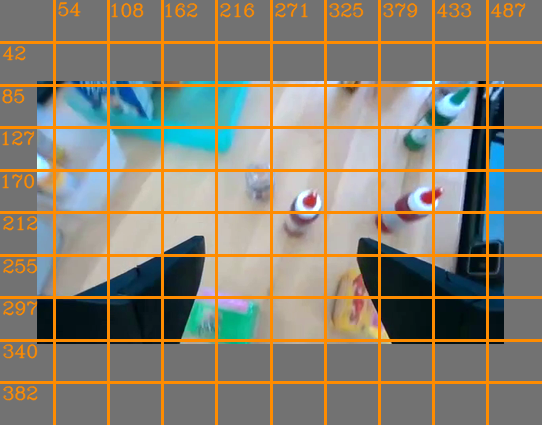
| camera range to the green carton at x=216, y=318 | 8.6in |
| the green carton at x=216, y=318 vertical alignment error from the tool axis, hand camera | 4.4in down |
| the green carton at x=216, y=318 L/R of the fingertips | left |
